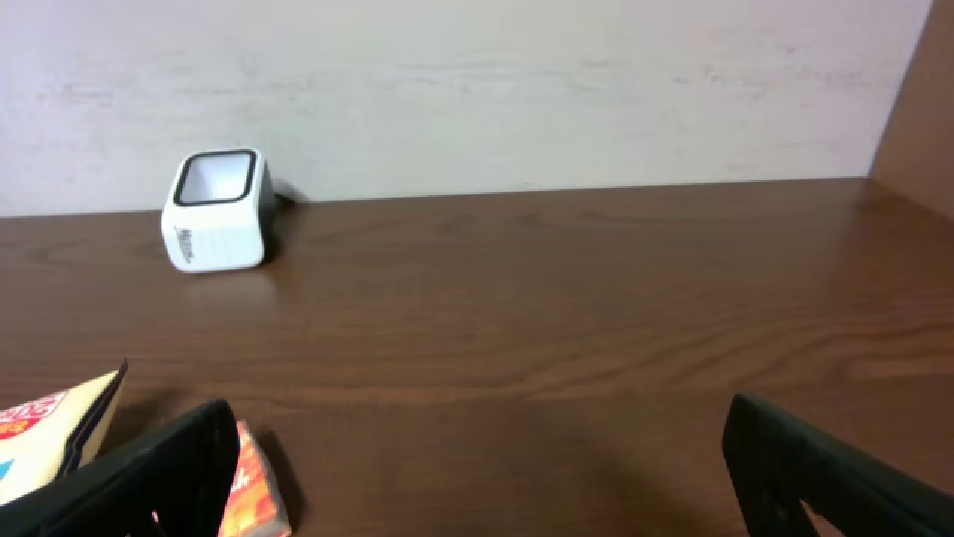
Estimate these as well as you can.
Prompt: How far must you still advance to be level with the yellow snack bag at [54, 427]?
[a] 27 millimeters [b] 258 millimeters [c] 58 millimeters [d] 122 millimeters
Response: [d] 122 millimeters

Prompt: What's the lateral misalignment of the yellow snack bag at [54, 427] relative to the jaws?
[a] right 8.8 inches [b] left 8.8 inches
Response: [b] left 8.8 inches

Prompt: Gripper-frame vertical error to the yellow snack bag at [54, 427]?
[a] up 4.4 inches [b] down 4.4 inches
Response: [b] down 4.4 inches

